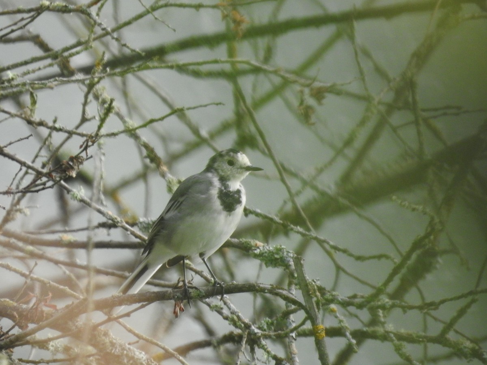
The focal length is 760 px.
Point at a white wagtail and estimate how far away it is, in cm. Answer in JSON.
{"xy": [196, 219], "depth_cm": 48.2}
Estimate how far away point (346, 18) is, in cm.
62.9
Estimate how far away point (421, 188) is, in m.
0.622
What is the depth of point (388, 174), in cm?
62.7
